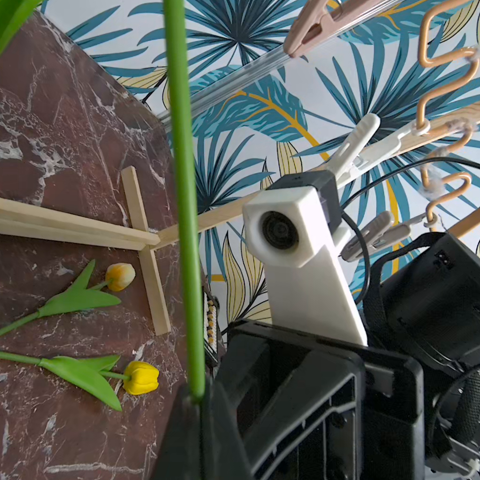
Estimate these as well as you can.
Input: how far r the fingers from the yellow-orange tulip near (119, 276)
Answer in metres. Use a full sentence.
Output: From the fingertips, the distance to the yellow-orange tulip near (119, 276) comes to 0.35 m.
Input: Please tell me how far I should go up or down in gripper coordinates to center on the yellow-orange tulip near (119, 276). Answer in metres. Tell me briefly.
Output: Shift 0.17 m down.
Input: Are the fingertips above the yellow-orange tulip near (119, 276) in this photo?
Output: No.
